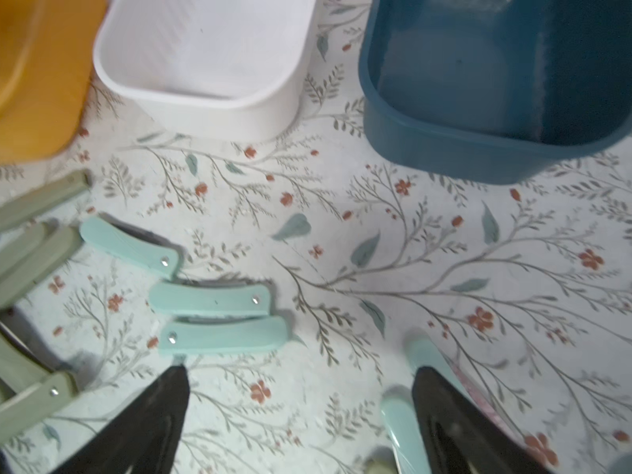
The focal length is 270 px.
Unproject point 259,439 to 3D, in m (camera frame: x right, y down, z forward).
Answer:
(-0.040, 0.131, 0.185)

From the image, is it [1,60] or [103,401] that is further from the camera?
[1,60]

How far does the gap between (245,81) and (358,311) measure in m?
0.23

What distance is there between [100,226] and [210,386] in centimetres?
16.0

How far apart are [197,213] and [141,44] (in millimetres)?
153

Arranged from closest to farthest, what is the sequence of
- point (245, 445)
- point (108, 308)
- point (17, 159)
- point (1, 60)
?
point (245, 445) → point (108, 308) → point (17, 159) → point (1, 60)

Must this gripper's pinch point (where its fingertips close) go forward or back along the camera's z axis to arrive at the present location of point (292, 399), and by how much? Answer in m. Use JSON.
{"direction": "forward", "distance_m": 0.094}

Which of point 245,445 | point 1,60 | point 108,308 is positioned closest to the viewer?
point 245,445

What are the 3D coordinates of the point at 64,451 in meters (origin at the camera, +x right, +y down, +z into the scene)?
(-0.185, 0.147, 0.186)

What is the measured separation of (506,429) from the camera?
0.18 m

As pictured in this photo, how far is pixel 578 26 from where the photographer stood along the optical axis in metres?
0.22

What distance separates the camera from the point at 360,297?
206 millimetres

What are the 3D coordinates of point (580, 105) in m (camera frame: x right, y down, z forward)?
(0.190, -0.089, 0.201)

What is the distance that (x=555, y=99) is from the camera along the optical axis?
0.23 m

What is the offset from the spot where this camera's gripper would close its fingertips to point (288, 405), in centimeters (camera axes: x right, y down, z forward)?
(-1.5, 6.2, 9.3)

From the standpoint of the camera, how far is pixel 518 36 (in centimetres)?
25.3

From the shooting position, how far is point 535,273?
20.6 centimetres

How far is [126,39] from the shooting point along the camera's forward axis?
0.21 m

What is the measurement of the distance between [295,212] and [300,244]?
2.6 cm

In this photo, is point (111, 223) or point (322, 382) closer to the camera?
point (322, 382)

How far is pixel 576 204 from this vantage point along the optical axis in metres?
0.22

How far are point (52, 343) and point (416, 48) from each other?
0.40 m

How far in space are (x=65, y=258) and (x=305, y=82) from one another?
263mm

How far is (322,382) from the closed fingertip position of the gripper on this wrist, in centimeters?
10.8

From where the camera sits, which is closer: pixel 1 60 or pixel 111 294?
pixel 111 294

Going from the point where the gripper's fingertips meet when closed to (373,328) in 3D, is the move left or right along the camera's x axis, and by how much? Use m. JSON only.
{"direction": "right", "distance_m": 0.047}

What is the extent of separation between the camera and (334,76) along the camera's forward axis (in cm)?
25.6
